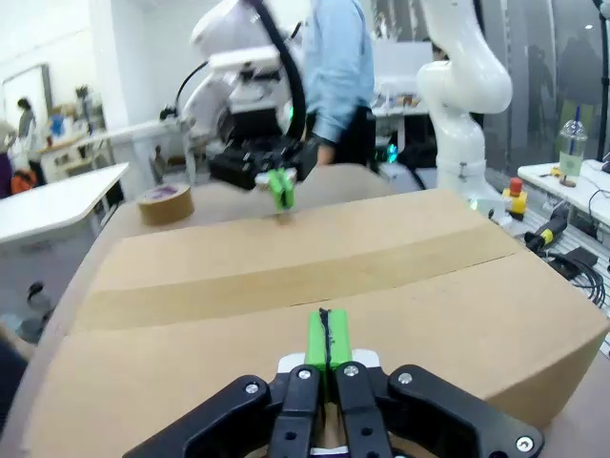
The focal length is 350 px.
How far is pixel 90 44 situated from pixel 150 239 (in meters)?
5.429

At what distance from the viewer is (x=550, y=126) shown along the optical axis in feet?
7.825

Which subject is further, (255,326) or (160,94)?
(160,94)

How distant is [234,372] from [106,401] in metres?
0.069

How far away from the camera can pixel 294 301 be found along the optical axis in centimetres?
20.1

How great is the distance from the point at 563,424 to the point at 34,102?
619.8 centimetres

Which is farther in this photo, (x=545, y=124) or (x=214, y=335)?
(x=545, y=124)

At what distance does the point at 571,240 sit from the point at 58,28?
607.5 centimetres

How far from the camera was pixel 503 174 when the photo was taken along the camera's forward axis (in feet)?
10.777

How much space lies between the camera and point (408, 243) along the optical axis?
0.817ft

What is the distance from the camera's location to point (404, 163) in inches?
88.94

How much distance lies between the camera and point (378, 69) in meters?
2.080

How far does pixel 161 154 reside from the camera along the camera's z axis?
368.6cm

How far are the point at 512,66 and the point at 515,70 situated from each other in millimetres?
58

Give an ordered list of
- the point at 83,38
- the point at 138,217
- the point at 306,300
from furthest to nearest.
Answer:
the point at 83,38 > the point at 138,217 > the point at 306,300

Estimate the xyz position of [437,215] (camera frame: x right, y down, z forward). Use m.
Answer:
(0.123, -0.017, 0.297)

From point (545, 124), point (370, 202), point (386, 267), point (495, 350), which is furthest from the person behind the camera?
point (545, 124)

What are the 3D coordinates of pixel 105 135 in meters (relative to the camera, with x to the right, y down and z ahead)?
(-1.801, -0.889, 2.705)

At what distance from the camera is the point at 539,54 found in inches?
86.73

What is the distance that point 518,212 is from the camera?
790 millimetres

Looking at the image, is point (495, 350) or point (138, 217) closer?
point (495, 350)

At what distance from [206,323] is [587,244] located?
2.900 ft

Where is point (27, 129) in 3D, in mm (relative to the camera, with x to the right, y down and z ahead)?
(-3813, -1440, 3510)
